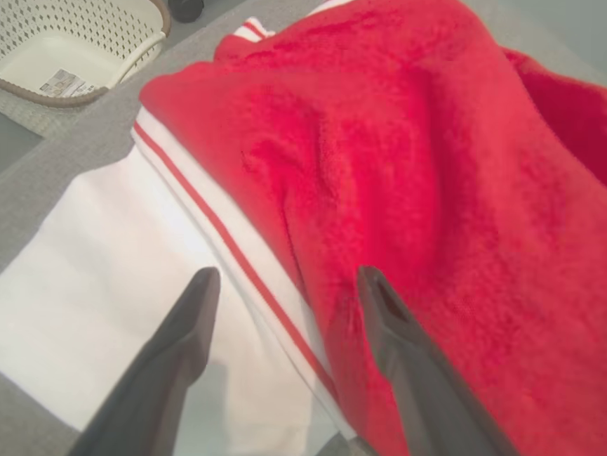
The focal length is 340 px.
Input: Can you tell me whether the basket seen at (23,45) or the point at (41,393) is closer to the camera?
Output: It's the point at (41,393).
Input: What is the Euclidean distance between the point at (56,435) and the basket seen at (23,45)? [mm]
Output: Approximately 704 millimetres.
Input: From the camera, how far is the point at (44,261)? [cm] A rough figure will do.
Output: That's 12 centimetres.
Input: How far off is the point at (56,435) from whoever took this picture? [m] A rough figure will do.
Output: The camera is 0.10 metres from the point at (56,435).
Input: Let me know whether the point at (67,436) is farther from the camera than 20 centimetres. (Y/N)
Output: N
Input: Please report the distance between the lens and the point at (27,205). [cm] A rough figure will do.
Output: About 13 centimetres.
